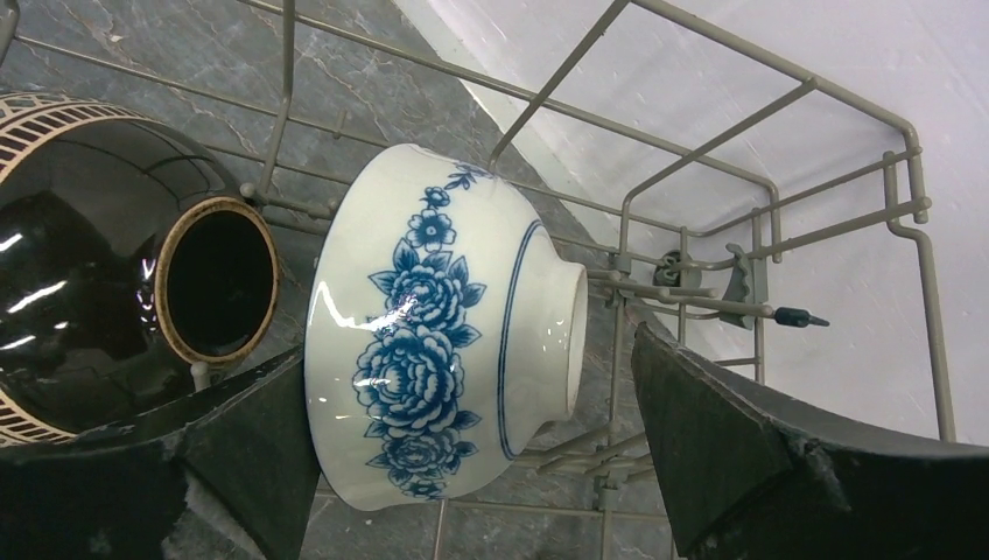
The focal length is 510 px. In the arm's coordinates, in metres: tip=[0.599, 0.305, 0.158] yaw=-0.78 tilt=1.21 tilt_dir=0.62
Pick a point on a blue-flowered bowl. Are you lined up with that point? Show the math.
Blue-flowered bowl: at (432, 338)
Going straight down, the gripper lands at: (486, 338)
Error right in the picture ≈ -0.026 m
Error up in the picture ≈ -0.006 m
Picture right, in the arm's axes = (cos(yaw), sin(yaw)) = (cos(-0.78), sin(-0.78)) = (0.711, -0.703)
Picture up, in the arm's axes = (-sin(yaw), cos(yaw)) = (0.703, 0.711)
Move = error right * picture right + error up * picture up = -0.026 * (0.711, -0.703) + (-0.006) * (0.703, 0.711) = (-0.023, 0.014) m
New position = tip + move = (0.599, 0.305) + (-0.023, 0.014) = (0.576, 0.319) m
Length of the move = sqrt((-0.023)^2 + 0.014^2) = 0.027 m
Lined up (within 0.02 m)? 0.027 >= 0.02, so no
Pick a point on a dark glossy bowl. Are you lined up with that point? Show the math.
Dark glossy bowl: at (105, 268)
Going straight down, the gripper lands at: (486, 338)
Error right in the picture ≈ -0.100 m
Error up in the picture ≈ 0.013 m
Picture right, in the arm's axes = (cos(yaw), sin(yaw)) = (cos(-0.78), sin(-0.78)) = (0.711, -0.703)
Picture up, in the arm's axes = (-sin(yaw), cos(yaw)) = (0.703, 0.711)
Move = error right * picture right + error up * picture up = -0.100 * (0.711, -0.703) + 0.013 * (0.703, 0.711) = (-0.062, 0.080) m
New position = tip + move = (0.599, 0.305) + (-0.062, 0.080) = (0.537, 0.385) m
Length of the move = sqrt((-0.062)^2 + 0.080^2) = 0.101 m
Lined up (within 0.02 m)? 0.101 >= 0.02, so no
